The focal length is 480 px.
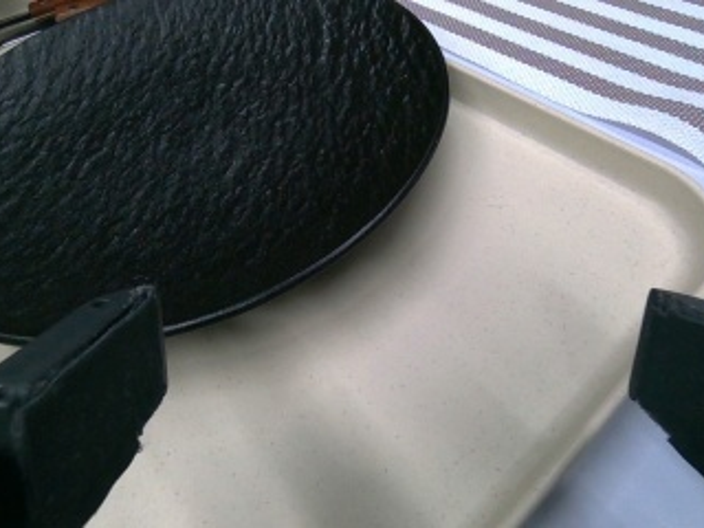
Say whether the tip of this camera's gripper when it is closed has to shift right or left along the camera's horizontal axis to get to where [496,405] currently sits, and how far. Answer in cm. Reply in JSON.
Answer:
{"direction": "right", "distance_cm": 3.0}

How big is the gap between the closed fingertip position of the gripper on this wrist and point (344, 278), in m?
0.04

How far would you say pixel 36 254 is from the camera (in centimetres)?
16.4

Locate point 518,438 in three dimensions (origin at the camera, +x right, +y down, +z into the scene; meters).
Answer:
(0.042, 0.045, 0.122)

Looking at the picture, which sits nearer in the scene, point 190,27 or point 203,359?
point 203,359

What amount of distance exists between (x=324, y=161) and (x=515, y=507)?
0.396ft

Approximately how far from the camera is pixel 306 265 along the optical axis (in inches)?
5.60

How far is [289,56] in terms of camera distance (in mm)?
207

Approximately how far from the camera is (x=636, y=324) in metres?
0.14

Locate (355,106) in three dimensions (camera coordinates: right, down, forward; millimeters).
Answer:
(1, -60, 184)

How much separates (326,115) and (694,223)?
0.425 ft

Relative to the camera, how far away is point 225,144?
0.18m

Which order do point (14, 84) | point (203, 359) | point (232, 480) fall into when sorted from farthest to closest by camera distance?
point (14, 84), point (203, 359), point (232, 480)

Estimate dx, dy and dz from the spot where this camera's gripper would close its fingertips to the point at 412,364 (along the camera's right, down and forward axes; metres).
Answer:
(0.009, 0.022, 0.024)

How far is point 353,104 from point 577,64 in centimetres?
10.7

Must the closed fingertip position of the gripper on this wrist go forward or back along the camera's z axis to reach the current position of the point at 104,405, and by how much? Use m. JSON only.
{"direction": "back", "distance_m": 0.045}

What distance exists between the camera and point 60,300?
146 millimetres

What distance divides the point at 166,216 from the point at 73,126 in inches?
2.93

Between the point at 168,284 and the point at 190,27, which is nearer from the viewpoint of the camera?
the point at 168,284

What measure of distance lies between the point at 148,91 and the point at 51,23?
13.3 centimetres

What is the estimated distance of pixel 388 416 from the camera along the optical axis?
0.424 feet

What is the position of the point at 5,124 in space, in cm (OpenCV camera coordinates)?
(-14.7, -5.9, 20.1)

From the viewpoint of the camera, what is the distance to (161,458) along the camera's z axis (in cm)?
12.9

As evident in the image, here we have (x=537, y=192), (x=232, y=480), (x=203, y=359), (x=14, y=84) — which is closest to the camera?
(x=232, y=480)

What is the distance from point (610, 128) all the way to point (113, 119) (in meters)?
0.20

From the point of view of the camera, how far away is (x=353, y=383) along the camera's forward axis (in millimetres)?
136

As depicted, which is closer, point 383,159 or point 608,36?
point 383,159
